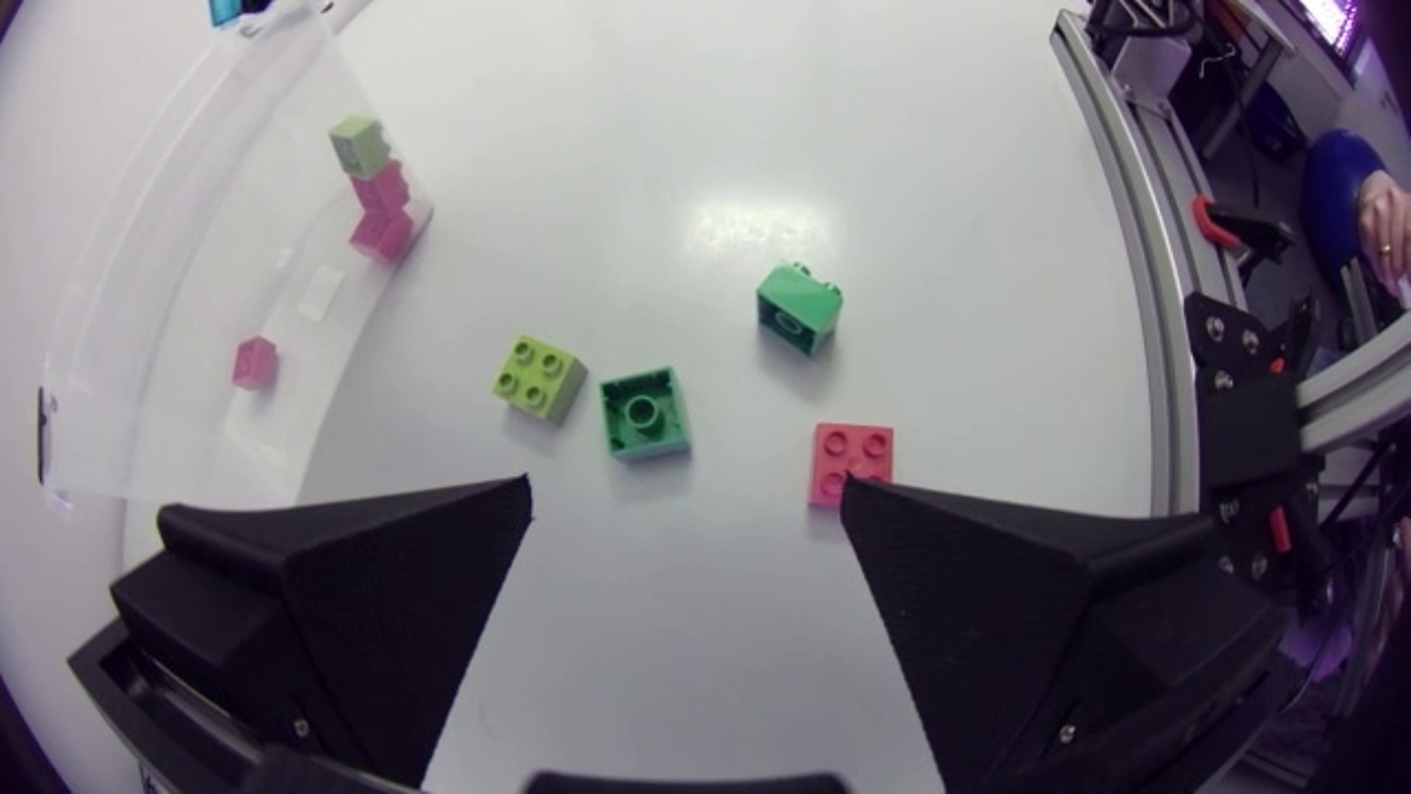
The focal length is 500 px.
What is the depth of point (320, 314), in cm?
23.0
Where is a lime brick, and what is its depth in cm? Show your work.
Position in the image: (541, 376)
Edges: (508, 361), (574, 397)
Apparent size = √((574 − 508)² + (397 − 361)²) = 75 px
Actual size ≈ 3.5 cm
Distance from the camera = focal length × actual size ÷ apparent size = 500 × 3.5 ÷ 75 = 23.3 cm
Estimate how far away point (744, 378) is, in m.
0.22
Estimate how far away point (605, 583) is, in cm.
20.0
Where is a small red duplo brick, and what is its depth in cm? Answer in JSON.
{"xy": [849, 448], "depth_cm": 18.7}
